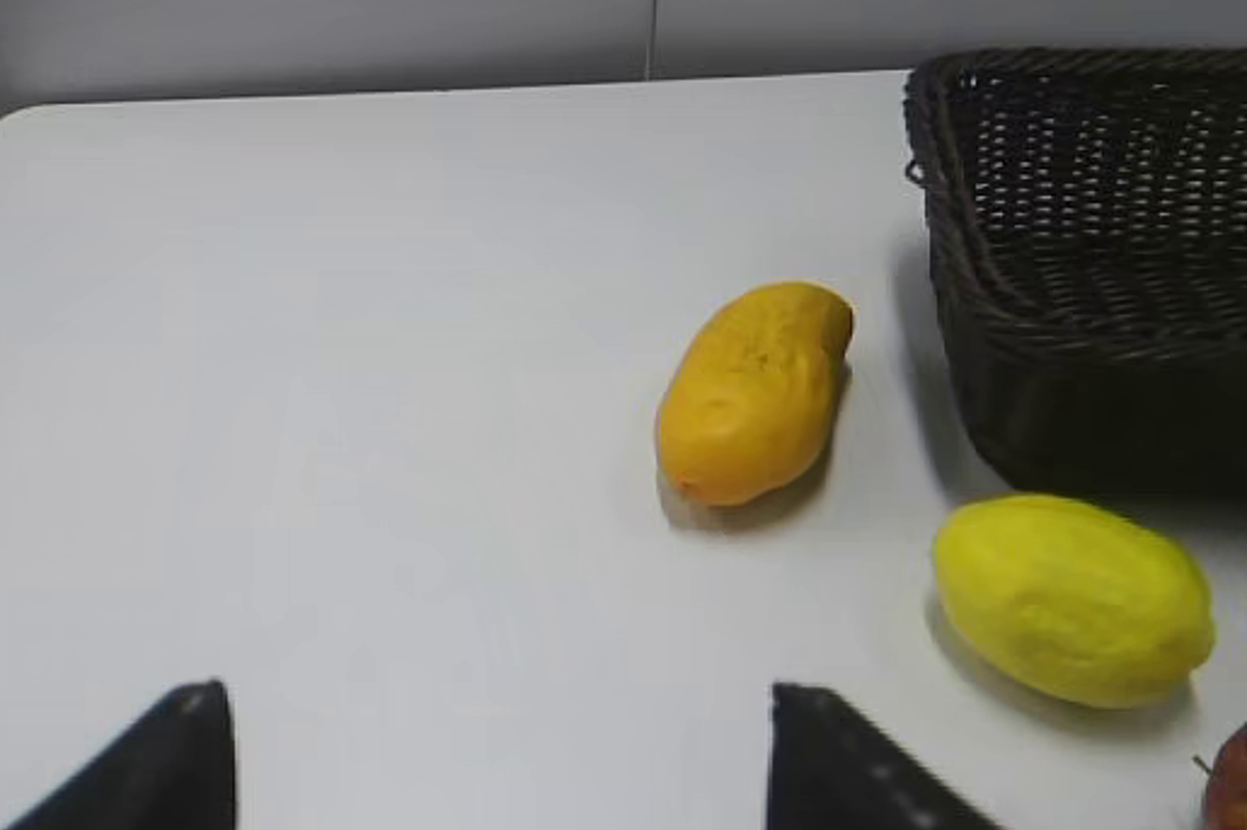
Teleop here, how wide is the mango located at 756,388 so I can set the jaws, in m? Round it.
0.06 m

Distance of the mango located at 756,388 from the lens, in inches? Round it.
18 in

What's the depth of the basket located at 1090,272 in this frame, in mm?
558 mm

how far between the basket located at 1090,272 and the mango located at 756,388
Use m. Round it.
0.22 m

